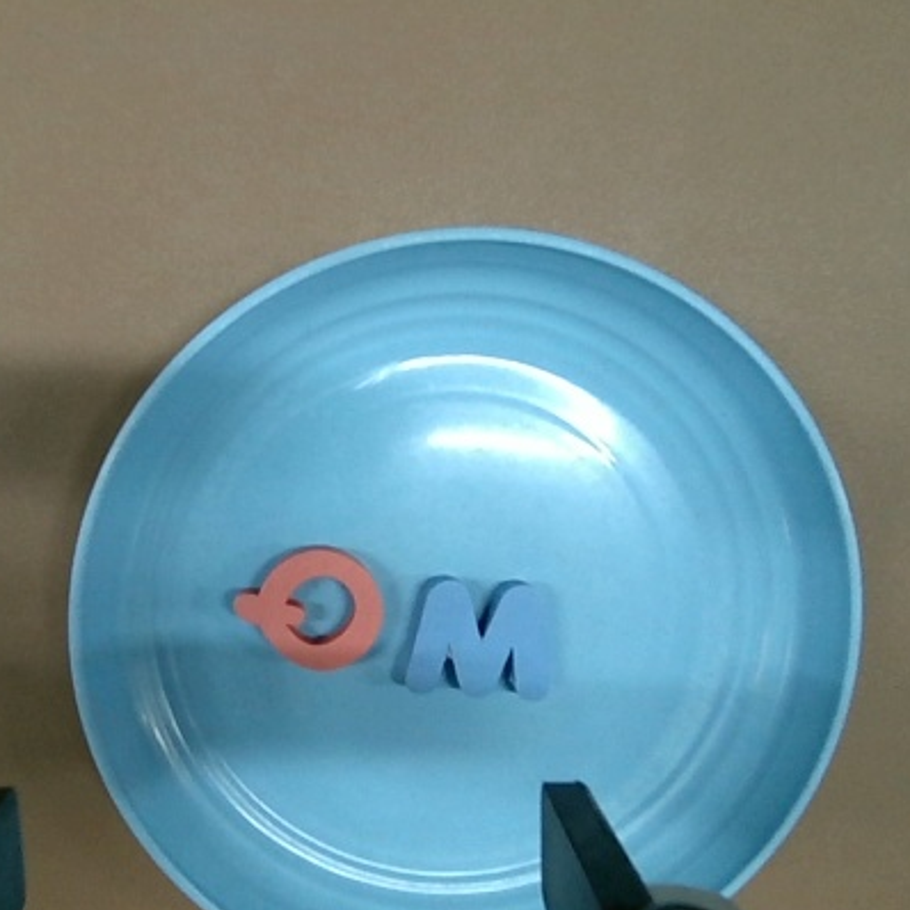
Question: My hand camera: how far up or down to the round blue plate at pixel <748, 492> from my aim?
a. 46 millimetres down
b. 46 millimetres up
Answer: b

Question: Right or left: which way to slide the gripper toward the round blue plate at pixel <748, 492>?
a. left
b. right
Answer: b

Question: What's the remaining forward stroke to the round blue plate at pixel <748, 492>?
a. 75 millimetres
b. 114 millimetres
c. 266 millimetres
d. 174 millimetres
Answer: a

